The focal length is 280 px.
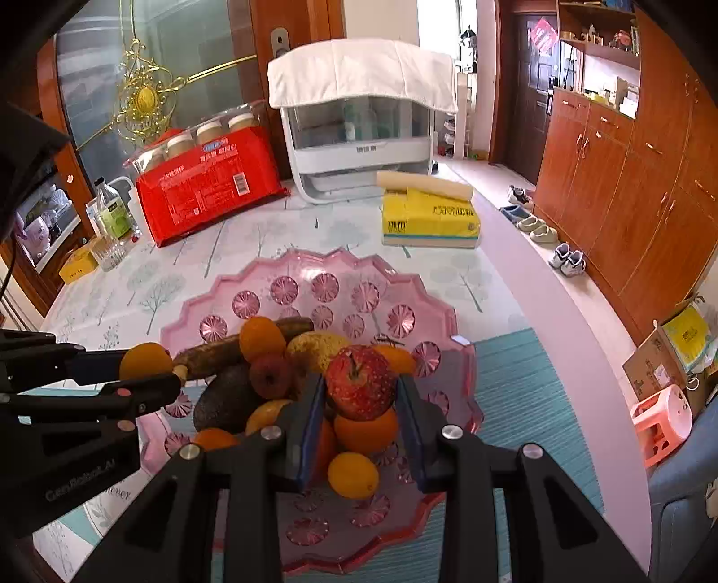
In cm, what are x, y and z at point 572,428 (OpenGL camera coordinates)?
(20.5, -11.5, -18.6)

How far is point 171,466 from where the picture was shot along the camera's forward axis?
55mm

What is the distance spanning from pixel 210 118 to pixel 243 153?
0.217m

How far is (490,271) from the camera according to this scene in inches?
13.03

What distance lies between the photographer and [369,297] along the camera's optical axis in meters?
0.256

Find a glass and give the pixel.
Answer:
[108,251]

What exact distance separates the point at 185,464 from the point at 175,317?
13.21 inches

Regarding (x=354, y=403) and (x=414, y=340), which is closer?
(x=354, y=403)

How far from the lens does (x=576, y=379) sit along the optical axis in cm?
21.8

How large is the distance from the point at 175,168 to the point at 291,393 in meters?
0.476

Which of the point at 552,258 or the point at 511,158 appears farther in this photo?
the point at 511,158

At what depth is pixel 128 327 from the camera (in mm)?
314

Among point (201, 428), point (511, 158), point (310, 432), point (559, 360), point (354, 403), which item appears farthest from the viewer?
point (511, 158)

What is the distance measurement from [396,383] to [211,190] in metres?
0.499

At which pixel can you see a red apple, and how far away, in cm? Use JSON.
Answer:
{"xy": [359, 381], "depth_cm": 10.6}

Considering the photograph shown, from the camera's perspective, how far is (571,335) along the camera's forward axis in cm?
25.4

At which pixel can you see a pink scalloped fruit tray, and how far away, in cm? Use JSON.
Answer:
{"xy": [341, 278], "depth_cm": 26.6}

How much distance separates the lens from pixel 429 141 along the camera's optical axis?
0.397 m

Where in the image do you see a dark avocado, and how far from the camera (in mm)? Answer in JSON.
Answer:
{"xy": [225, 399], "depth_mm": 182}

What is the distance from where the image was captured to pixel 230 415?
0.178 meters

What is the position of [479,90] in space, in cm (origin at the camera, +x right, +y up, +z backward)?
(129.9, 236.9, -206.0)
